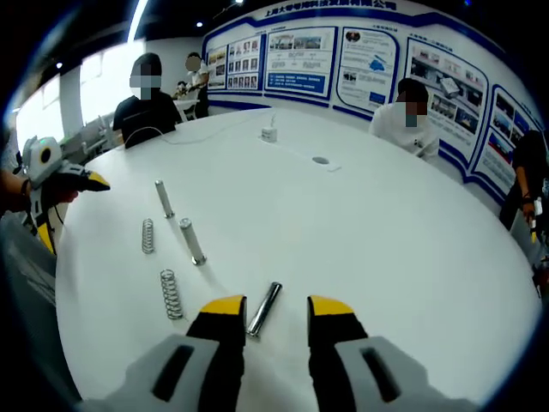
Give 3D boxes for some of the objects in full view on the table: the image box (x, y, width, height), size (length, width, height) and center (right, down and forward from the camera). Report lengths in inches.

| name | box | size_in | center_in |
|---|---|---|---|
| metal pin | [179, 218, 28, 47] | [0.5, 0.4, 2.3] | [-3.2, 1.5, 6.4] |

